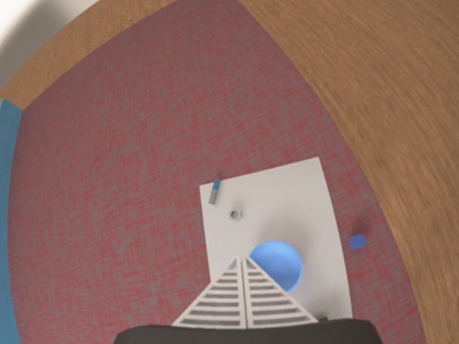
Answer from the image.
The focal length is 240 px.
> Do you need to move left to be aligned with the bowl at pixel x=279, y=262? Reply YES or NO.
NO
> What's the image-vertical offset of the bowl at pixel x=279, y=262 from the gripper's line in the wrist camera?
Down by 156 millimeters
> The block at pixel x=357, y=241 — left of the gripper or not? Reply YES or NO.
NO
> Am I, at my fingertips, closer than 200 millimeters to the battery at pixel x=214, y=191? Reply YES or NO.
NO
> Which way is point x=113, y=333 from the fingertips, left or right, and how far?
Left by 221 millimeters
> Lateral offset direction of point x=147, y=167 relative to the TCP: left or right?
Left
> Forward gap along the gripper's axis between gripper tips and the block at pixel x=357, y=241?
145 millimeters
